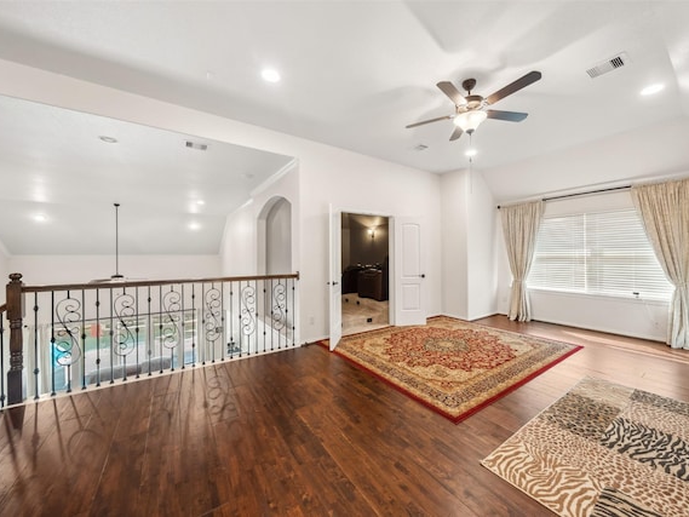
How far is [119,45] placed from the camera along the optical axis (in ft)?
7.91

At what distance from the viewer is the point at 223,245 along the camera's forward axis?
895 cm

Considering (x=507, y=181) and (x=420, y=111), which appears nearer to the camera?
(x=420, y=111)

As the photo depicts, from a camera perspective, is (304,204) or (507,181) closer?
(304,204)

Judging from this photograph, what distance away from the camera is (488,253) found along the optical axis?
238 inches

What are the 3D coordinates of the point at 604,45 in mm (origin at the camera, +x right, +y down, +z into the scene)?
(2253, -1839, 2268)

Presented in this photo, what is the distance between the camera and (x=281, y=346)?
4314mm

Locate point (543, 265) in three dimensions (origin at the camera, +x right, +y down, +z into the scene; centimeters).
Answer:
(415, 15, 552)

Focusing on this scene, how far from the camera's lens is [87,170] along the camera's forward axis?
180 inches

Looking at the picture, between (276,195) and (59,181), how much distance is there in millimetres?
3772

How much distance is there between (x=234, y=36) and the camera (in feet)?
7.58

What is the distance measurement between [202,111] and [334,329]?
136 inches

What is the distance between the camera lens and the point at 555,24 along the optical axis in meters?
2.10

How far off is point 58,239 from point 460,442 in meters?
9.37

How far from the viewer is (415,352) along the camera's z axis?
380 centimetres

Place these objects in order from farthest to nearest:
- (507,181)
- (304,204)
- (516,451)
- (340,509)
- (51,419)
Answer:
1. (507,181)
2. (304,204)
3. (51,419)
4. (516,451)
5. (340,509)

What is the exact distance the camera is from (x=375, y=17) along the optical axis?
2101 mm

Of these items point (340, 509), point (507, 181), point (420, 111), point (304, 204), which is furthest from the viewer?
point (507, 181)

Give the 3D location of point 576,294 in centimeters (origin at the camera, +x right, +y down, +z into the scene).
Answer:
(441, 69, 499)

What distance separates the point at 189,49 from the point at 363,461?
3.64 metres

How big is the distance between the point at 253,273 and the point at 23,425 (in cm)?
419

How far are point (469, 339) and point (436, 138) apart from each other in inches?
128

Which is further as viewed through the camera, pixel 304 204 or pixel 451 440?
pixel 304 204
